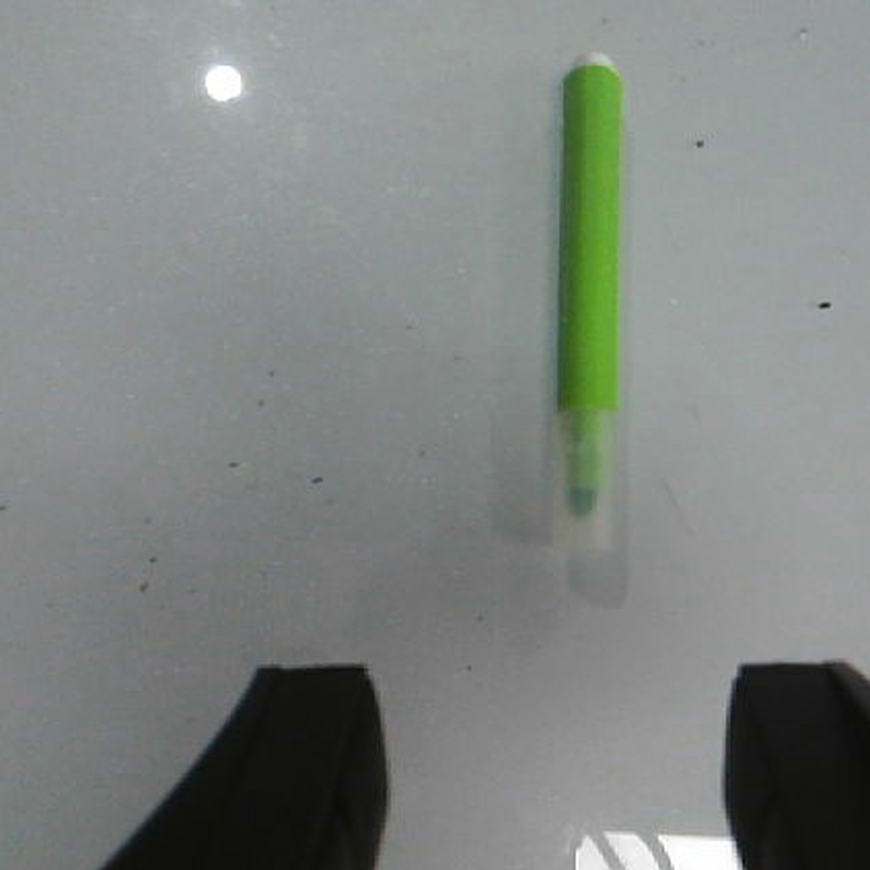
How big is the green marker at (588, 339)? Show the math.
True size ≈ 13.5 cm
Edge pixels: (586, 543), (592, 54)
Size in the image = √((592 - 586)² + (543 - 54)²) = 489 px
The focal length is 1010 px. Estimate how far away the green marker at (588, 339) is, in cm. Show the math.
Depth = focal length × true size / size in the image = 1010 × 13.5 / 489 = 27.9 cm
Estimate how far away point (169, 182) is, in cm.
27.4
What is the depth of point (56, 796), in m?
0.249
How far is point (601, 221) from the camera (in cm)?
26.9
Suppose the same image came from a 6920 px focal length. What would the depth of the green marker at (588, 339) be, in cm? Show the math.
Depth = focal length × true size / size in the image = 6920 × 13.5 / 489 = 191.0 cm
